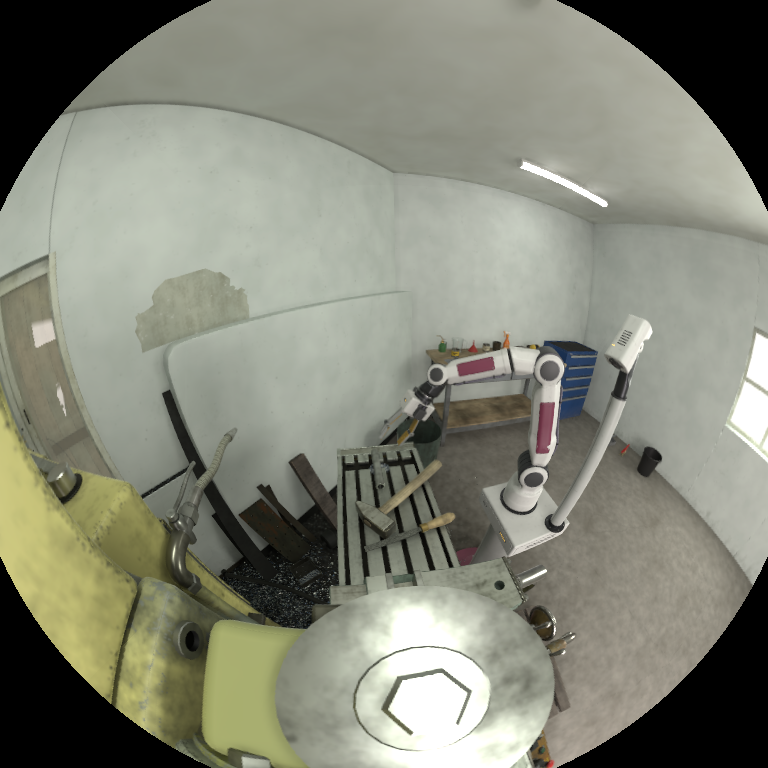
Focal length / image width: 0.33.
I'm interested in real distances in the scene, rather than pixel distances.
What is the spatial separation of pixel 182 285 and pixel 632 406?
4.30 meters

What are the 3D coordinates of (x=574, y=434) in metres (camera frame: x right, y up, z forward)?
(2.396, -0.635, 2.521)

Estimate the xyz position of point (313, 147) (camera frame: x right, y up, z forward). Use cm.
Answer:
(-46.5, 155.9, 110.8)

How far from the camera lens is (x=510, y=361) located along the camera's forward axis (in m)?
0.65

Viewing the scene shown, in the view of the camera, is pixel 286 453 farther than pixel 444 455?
No

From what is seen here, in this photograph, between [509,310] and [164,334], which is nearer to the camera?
[164,334]

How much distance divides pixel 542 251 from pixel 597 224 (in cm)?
124.4

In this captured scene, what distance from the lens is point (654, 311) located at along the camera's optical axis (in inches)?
63.87

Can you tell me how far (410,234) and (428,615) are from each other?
2.60 m

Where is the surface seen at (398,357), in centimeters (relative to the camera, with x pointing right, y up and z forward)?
(14.0, 25.6, 244.1)

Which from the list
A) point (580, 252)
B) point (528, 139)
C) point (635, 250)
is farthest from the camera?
point (580, 252)

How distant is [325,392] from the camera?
1.66 metres

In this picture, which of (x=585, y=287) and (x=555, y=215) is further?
(x=585, y=287)

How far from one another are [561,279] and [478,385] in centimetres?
181.8

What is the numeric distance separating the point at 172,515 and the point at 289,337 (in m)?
1.22

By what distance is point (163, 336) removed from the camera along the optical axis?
0.81 meters

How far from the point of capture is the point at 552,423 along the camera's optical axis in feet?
2.15

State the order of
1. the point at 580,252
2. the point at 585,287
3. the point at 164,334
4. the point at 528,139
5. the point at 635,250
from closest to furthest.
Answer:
1. the point at 164,334
2. the point at 528,139
3. the point at 635,250
4. the point at 580,252
5. the point at 585,287

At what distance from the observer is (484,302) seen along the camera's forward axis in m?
2.53

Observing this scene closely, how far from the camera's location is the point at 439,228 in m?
2.15

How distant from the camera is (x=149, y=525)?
165 mm

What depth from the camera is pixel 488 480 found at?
205.8 centimetres

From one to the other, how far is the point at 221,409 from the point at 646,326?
157.5 centimetres
